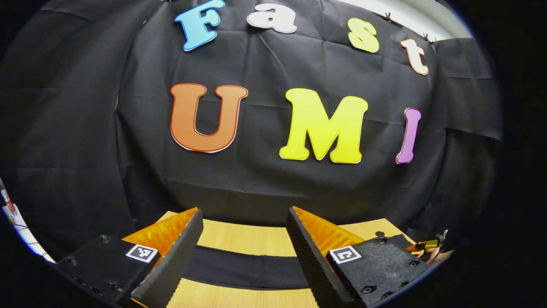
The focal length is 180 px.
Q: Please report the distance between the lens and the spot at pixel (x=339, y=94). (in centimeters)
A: About 58.3cm.
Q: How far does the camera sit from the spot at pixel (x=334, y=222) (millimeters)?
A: About 704mm.
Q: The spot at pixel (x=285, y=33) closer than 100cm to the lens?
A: Yes.
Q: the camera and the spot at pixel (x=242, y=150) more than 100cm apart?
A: No.
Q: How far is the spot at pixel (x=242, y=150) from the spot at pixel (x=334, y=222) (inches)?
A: About 21.3in.
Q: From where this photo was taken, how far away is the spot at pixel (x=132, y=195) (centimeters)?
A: About 54.7cm.
